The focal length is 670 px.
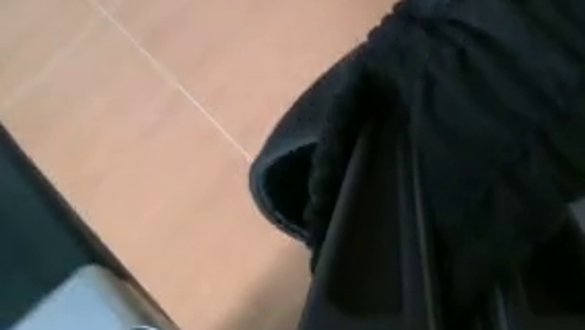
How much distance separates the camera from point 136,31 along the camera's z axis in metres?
1.607

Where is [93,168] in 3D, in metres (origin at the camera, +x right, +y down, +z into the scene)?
(-0.418, 0.004, 1.521)

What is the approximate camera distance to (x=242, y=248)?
54.13 inches

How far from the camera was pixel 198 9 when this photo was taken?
1586 mm

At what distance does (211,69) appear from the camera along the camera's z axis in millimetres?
1525

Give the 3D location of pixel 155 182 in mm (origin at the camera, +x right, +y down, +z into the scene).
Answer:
(-279, 34, 1471)

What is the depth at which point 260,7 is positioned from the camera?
1.543 m

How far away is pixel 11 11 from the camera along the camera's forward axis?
1724 millimetres

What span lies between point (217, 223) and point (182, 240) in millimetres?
78

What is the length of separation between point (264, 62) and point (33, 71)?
0.557 metres

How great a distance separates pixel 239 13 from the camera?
1552mm

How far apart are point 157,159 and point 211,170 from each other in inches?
4.93

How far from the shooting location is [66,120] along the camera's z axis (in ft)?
5.184

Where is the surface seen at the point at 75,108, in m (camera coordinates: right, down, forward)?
(-0.478, -0.130, 1.585)

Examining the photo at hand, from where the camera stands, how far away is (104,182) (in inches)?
59.19
